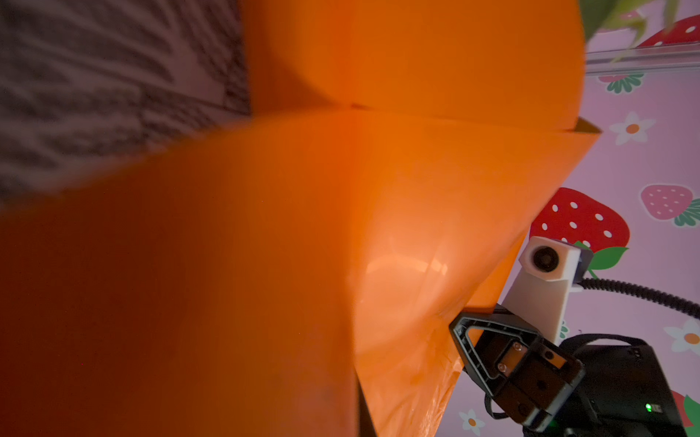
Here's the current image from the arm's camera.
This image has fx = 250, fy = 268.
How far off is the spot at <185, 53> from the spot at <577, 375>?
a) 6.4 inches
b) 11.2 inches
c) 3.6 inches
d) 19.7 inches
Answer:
b) 11.2 inches
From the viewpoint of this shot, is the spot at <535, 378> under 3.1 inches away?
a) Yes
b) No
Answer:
b) No
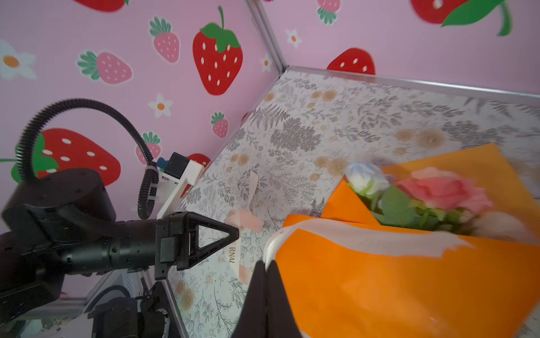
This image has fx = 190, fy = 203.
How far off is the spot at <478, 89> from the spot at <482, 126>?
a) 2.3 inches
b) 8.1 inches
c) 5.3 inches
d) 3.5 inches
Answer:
d) 3.5 inches
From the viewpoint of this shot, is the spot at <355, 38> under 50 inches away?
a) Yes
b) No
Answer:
a) Yes
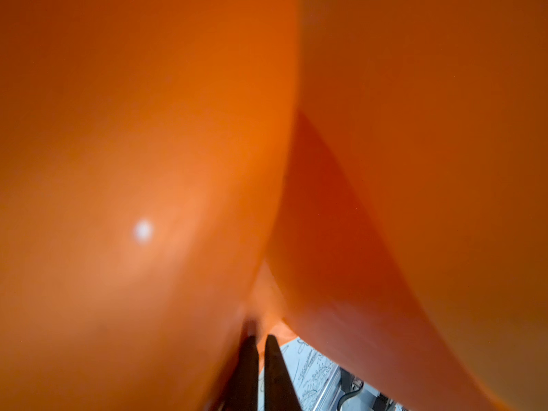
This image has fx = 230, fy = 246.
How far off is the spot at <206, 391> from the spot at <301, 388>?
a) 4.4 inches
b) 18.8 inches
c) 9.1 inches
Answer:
a) 4.4 inches
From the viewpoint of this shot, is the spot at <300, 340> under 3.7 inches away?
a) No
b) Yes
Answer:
a) No
